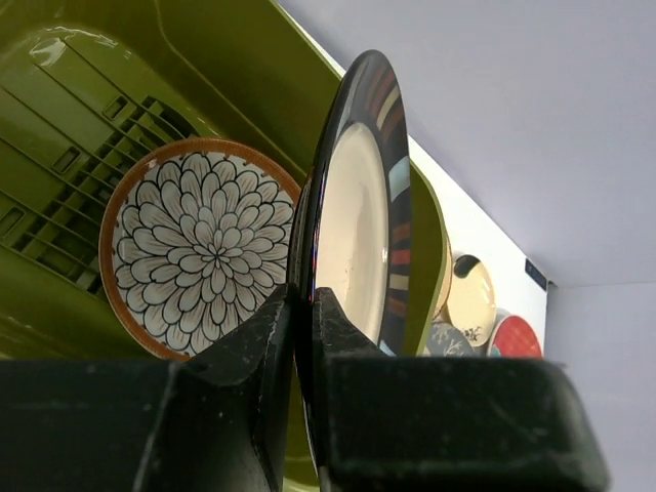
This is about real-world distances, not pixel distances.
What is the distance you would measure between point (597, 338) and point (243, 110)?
2.860 feet

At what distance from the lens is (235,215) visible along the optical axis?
37.1 centimetres

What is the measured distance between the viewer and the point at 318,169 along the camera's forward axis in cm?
12.7

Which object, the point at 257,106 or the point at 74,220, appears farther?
the point at 257,106

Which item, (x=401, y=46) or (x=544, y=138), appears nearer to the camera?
(x=401, y=46)

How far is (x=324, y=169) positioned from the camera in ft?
0.418

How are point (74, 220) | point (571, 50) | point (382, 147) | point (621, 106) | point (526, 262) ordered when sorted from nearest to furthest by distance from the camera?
1. point (382, 147)
2. point (74, 220)
3. point (571, 50)
4. point (621, 106)
5. point (526, 262)

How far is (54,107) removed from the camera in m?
0.313

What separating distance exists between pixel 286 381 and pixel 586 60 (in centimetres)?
55.3

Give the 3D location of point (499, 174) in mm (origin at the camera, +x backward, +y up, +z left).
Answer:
(-677, 127, -303)

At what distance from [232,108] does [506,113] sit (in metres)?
0.400

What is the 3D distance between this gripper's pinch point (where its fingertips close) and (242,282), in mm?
231

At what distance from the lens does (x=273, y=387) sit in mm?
79

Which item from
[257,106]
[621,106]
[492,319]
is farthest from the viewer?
[492,319]

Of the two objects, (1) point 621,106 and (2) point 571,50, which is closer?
(2) point 571,50

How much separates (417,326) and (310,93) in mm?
218

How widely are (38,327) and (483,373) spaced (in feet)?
1.110

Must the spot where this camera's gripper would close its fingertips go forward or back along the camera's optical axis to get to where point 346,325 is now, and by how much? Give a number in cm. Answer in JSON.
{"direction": "back", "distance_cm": 4.8}

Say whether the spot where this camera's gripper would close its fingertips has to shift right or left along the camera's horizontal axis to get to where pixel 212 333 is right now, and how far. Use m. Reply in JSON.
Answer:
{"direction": "left", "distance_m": 0.087}

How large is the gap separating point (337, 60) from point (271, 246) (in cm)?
33.3

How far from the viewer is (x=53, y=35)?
315mm

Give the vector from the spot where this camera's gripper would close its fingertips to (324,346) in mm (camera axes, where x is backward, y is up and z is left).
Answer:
(63, -4, -6)

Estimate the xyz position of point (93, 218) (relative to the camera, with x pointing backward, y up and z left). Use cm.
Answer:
(-32.1, 2.5, 18.2)

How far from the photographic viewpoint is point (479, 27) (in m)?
0.469

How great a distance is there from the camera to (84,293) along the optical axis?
308 millimetres

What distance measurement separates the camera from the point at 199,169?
1.151 feet

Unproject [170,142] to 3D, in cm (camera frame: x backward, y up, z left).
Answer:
(-36.5, 9.7, 13.6)
